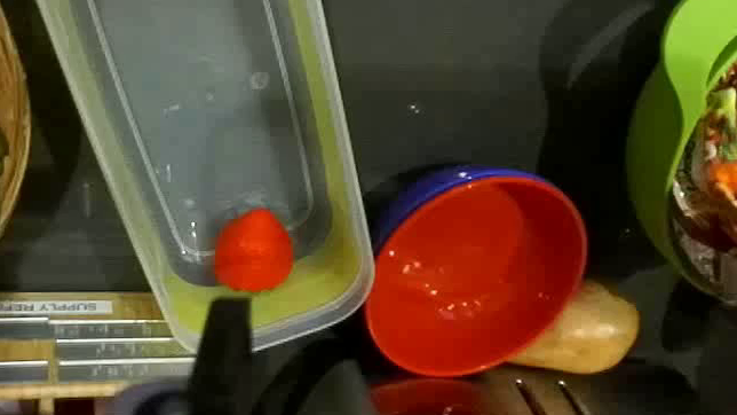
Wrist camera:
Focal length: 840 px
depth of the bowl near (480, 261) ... 54.0 centimetres.
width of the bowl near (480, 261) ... 13.9 centimetres.
